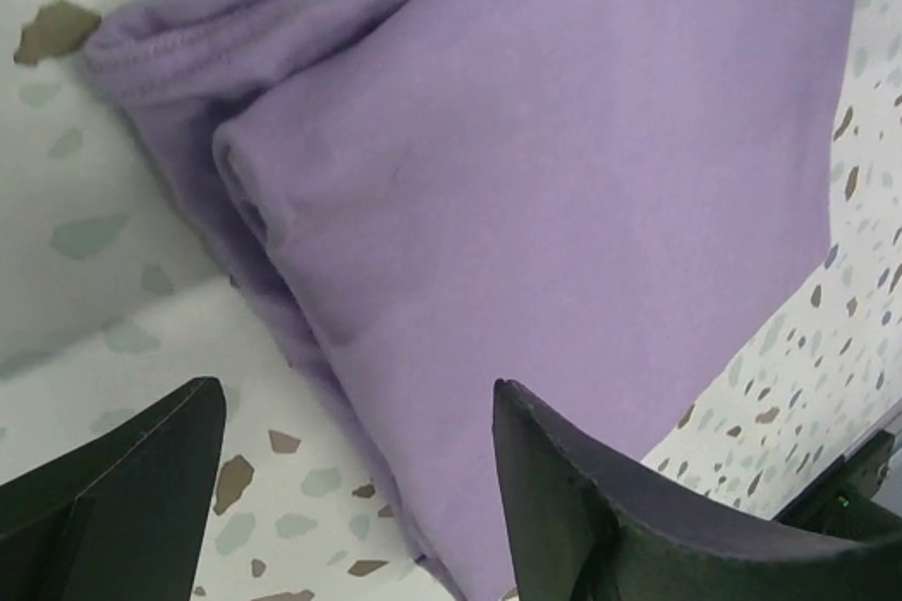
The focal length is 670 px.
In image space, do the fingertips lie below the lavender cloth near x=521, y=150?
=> yep
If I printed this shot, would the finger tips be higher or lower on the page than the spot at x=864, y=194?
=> lower
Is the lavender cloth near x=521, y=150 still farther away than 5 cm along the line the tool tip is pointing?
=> yep
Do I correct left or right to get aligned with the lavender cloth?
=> right
